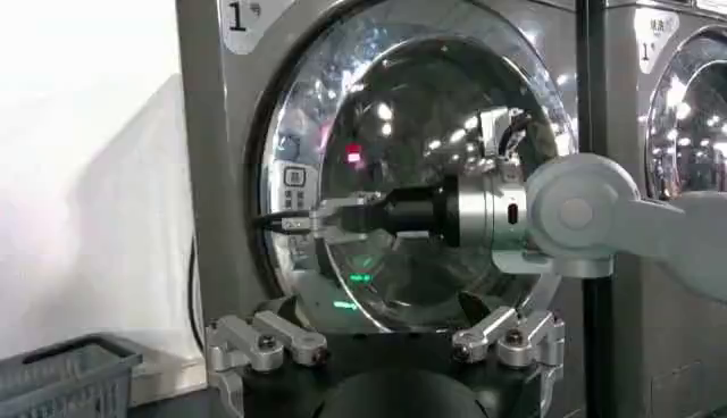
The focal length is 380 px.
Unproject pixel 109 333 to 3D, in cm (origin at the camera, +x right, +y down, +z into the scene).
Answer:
(-68.9, 32.3, 100.5)

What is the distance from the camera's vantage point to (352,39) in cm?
48.5

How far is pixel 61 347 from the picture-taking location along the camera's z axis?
36.73 inches

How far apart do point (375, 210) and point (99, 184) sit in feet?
3.25

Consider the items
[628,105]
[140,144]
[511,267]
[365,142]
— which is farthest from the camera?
[140,144]

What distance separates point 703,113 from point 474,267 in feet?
2.36

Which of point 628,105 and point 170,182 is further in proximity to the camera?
point 170,182

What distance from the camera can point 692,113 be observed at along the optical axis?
806mm

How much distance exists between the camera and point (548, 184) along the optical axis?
31.5 cm

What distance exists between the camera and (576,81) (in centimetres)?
71.6

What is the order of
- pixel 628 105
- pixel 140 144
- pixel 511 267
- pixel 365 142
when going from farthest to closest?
pixel 140 144, pixel 628 105, pixel 365 142, pixel 511 267

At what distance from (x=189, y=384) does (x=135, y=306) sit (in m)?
0.27

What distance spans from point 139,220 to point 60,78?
40.9 cm

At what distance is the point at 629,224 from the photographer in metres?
0.29

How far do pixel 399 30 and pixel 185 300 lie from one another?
0.97 metres

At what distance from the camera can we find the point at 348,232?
33.7cm

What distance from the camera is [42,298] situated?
940 mm

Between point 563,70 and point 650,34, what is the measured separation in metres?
0.19

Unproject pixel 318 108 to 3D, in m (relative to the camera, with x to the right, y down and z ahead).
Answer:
(-0.055, -0.126, 0.448)

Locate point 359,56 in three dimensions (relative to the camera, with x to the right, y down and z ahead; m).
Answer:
(-0.007, -0.205, 0.487)

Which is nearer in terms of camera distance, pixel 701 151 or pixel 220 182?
pixel 220 182

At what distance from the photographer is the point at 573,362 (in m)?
0.74

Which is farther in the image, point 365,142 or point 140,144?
point 140,144
